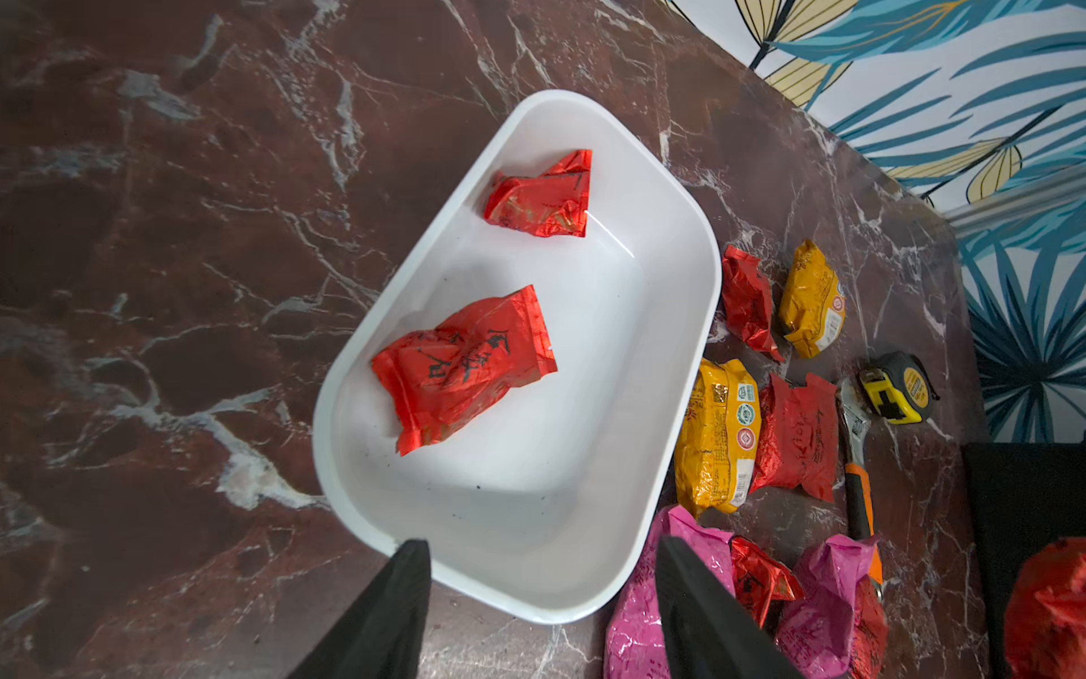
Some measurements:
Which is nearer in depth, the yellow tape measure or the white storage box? the white storage box
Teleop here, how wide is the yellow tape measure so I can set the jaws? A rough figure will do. 0.07 m
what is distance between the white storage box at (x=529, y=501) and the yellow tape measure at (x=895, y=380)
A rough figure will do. 0.42 m
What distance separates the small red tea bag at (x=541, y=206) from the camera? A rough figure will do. 0.24 m
